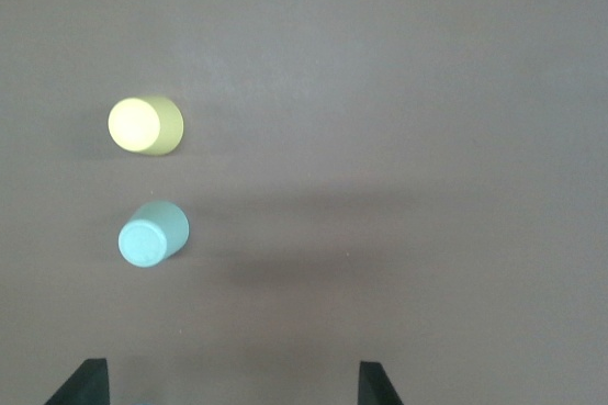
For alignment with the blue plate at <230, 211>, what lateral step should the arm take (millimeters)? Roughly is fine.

No blue plate visible.

Estimate depth: the yellow cup. I need it in millimeters. Roughly is fine.

458

